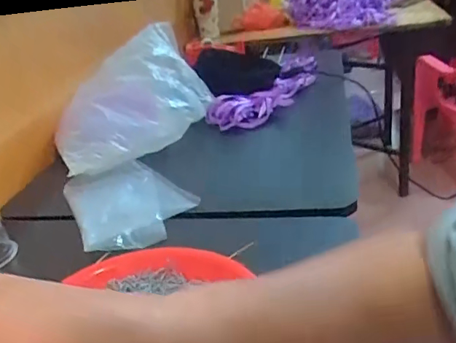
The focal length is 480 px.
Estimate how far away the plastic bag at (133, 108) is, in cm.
75.5
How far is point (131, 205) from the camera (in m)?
0.61
